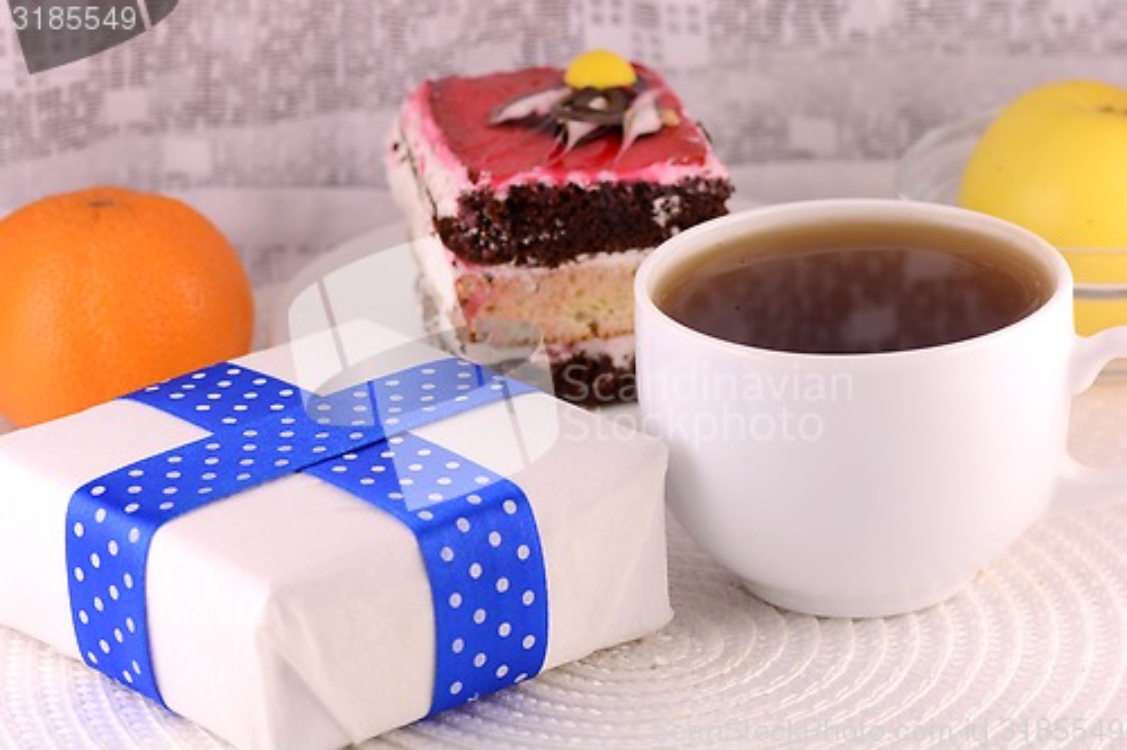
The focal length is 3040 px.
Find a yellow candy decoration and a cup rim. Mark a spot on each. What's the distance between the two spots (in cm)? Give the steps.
Yellow candy decoration: at (600, 70), depth ≈ 74.4 cm
Cup rim: at (846, 208), depth ≈ 63.9 cm
Difference in the image plane ≈ 6.4 cm
Depth difference = 74.4 - 63.9 = 10.5 cm
Straight-line distance = sqrt(difference in the image plane^2 + depth difference^2) = sqrt(6.4^2 + 10.5^2) = 12.3 cm
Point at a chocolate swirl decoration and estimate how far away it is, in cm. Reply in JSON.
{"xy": [589, 113], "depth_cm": 73.3}
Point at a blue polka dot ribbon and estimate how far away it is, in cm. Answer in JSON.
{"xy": [355, 462], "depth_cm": 60.4}
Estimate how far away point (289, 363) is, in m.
0.653
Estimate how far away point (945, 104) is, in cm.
84.1
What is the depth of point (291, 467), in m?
0.601
